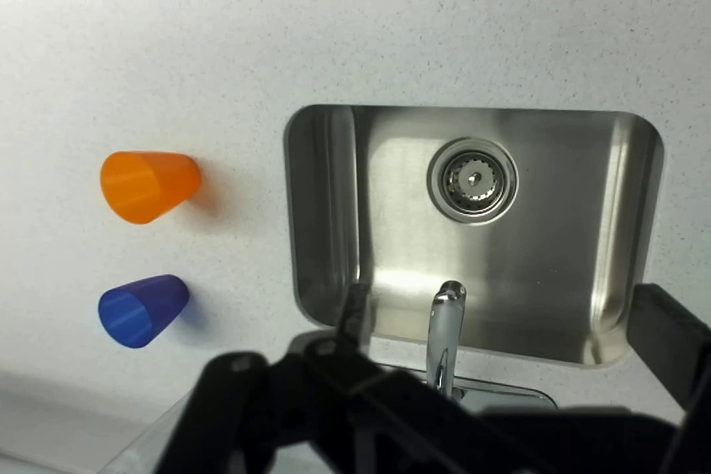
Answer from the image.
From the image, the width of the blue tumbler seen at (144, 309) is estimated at seven centimetres.
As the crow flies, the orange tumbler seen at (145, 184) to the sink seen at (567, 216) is forty-nine centimetres.
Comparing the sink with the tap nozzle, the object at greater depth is the sink.
